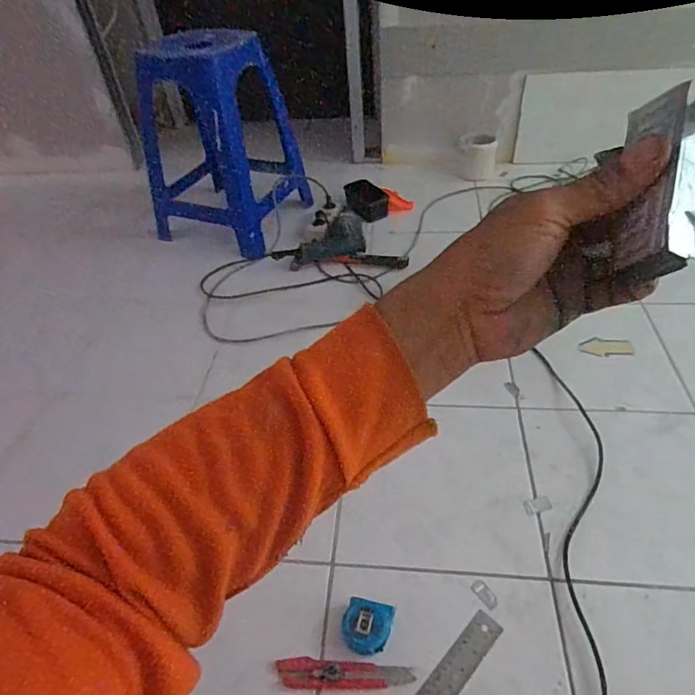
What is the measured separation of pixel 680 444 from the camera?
2.649 ft

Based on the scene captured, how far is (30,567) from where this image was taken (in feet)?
0.742

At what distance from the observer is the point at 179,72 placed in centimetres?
113.3

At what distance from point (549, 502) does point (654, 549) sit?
5.62 inches

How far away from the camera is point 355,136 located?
1.608m

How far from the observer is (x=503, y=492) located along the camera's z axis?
0.777 m

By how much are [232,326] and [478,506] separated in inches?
26.51

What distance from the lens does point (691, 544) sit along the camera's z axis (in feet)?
2.285

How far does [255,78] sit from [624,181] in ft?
3.957

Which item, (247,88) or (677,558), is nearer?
(677,558)

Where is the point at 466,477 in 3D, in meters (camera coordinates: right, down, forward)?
(0.191, 0.209, 0.799)

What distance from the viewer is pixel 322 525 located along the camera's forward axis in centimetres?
74.0

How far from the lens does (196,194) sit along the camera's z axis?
132.5 centimetres

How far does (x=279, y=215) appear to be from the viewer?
1.316m

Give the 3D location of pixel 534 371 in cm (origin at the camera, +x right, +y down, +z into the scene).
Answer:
(35.4, 4.5, 94.4)

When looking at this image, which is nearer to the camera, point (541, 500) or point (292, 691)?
point (292, 691)

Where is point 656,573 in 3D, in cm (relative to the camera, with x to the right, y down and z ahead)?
(41.4, 30.3, 66.8)

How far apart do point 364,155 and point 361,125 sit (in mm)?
95

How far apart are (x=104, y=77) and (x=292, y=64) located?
2.110 feet

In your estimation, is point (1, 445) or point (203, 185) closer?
point (1, 445)

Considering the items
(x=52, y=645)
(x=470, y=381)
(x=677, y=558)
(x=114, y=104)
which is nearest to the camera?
(x=52, y=645)

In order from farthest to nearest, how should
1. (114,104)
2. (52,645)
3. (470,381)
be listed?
(114,104) > (470,381) > (52,645)

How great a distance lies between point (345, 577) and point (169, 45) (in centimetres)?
113.1
